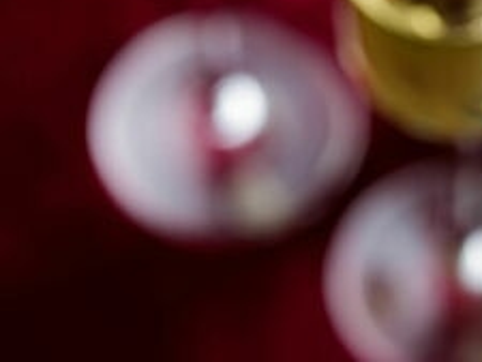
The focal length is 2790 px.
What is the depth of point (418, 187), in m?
0.778
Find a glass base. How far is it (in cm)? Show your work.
Pixel: (223, 129)
Edge pixels: (88, 127), (367, 129)
Apparent span = sqrt((367 - 88)**2 + (129 - 127)**2) = 279 px
Actual span ~ 7.7 cm
Depth = focal length * actual span / apparent span = 2790 * 7.7 / 279 = 77.0 cm
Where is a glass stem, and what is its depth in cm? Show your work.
Pixel: (472, 187)
Edge pixels: (468, 234), (474, 140)
Apparent span = sqrt((474 - 468)**2 + (234 - 140)**2) = 94 px
Actual span ~ 2.6 cm
Depth = focal length * actual span / apparent span = 2790 * 2.6 / 94 = 77.2 cm
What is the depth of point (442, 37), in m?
0.651
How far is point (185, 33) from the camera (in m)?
0.787
